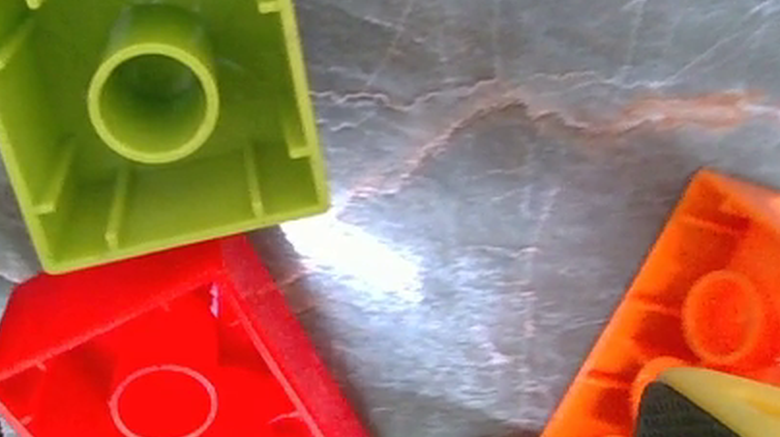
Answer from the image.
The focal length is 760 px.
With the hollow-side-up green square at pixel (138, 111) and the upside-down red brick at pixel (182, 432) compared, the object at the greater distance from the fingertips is the hollow-side-up green square.
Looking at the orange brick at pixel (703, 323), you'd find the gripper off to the left in this shot.
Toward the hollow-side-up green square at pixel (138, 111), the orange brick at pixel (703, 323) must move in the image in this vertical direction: up.
